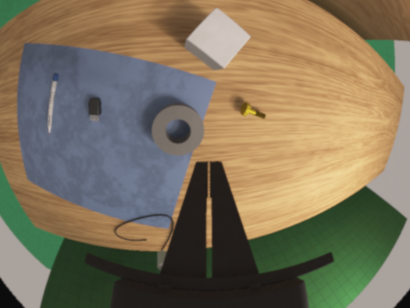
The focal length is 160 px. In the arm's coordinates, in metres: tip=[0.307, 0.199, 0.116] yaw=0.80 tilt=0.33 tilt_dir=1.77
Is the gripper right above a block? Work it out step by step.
Block: pixel (216, 40)
Going straight down, the gripper lands at: (194, 125)
Offset right in the picture ≈ 0.021 m
Offset up in the picture ≈ 0.097 m
Picture right, in the arm's axes = (cos(yaw), sin(yaw)) = (cos(0.80), sin(0.80)) = (0.697, 0.717)
Picture up, in the arm's axes = (-sin(yaw), cos(yaw)) = (-0.717, 0.697)
Move = offset right × picture right + offset up × picture up = 0.021 × (0.697, 0.717) + 0.097 × (-0.717, 0.697) = (-0.055, 0.083) m
Goal = tip + move = (0.307, 0.199) + (-0.055, 0.083) = (0.252, 0.282) m
Length of the move = √((-0.055)² + 0.083²) = 0.100 m
Lined up (within 0.02 m)? 0.100 ≥ 0.02, so no
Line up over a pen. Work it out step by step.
Pen: pixel (51, 101)
Going straight down, the gripper lands at: (194, 125)
Offset right in the picture ≈ -0.218 m
Offset up in the picture ≈ 0.051 m
Picture right, in the arm's axes = (cos(yaw), sin(yaw)) = (cos(0.80), sin(0.80)) = (0.697, 0.717)
Picture up, in the arm's axes = (-sin(yaw), cos(yaw)) = (-0.717, 0.697)
Move = offset right × picture right + offset up × picture up = -0.218 × (0.697, 0.717) + 0.051 × (-0.717, 0.697) = (-0.189, -0.121) m
Goal = tip + move = (0.307, 0.199) + (-0.189, -0.121) = (0.118, 0.078) m
Length of the move = √((-0.189)² + (-0.121)²) = 0.224 m
Already lined up (within 0.02 m)? 0.224 ≥ 0.02, so no
